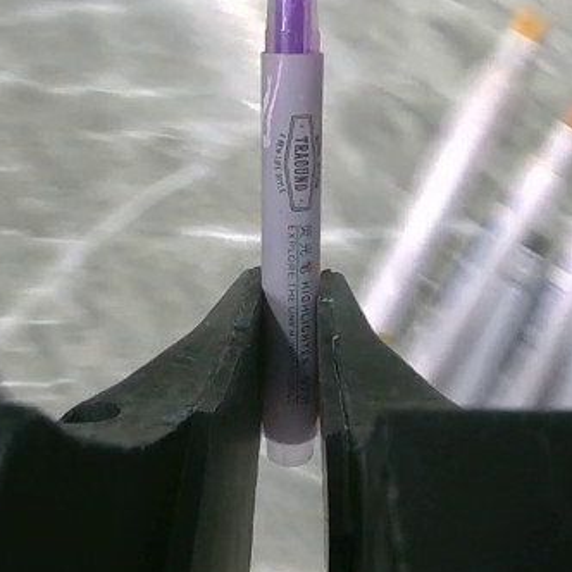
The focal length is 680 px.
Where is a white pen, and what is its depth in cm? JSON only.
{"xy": [462, 145], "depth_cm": 20.7}
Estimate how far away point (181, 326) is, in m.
0.242
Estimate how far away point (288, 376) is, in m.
0.122
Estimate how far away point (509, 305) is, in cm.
20.5
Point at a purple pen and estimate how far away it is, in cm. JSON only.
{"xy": [293, 59], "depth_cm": 12.3}
